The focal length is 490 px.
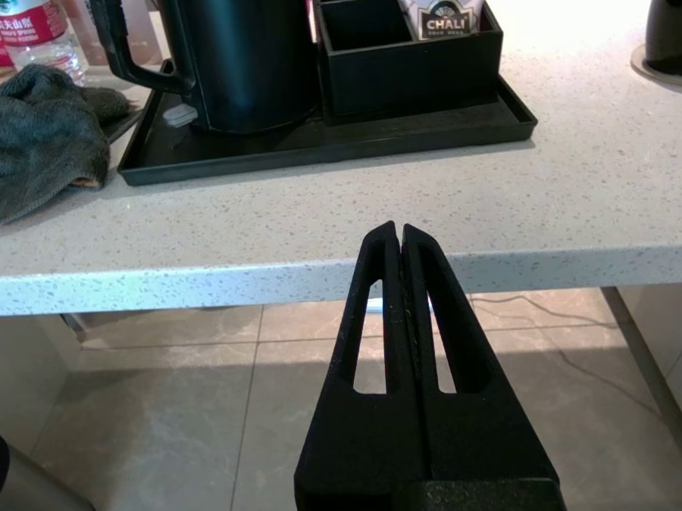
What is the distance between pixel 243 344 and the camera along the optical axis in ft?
4.71

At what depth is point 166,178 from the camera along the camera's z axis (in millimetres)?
428

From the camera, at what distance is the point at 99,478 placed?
117.9 centimetres

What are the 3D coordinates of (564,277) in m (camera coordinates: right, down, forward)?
(0.156, 0.015, 0.338)

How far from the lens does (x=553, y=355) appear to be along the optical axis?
4.195 ft

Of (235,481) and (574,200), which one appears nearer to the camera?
(574,200)

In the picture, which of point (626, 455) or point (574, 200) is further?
point (626, 455)

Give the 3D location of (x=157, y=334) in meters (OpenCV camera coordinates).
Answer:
(-0.550, 0.237, 1.491)

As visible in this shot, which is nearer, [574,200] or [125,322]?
[574,200]

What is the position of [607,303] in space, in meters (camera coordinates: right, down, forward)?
(0.762, 0.139, 1.374)

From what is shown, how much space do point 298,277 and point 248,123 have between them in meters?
0.19

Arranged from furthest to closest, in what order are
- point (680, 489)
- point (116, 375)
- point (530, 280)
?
point (116, 375)
point (680, 489)
point (530, 280)

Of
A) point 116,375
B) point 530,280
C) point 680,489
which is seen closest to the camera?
point 530,280

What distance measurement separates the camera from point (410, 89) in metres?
0.47

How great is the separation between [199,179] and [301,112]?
120 millimetres

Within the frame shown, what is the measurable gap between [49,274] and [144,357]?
1174 millimetres

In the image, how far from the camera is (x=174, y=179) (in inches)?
16.96

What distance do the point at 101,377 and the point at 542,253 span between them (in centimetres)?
139.0

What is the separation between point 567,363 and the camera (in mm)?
1255

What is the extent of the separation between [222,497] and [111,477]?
0.936ft

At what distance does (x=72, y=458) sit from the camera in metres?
1.23

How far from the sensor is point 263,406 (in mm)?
1278

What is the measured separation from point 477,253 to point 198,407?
3.772 feet
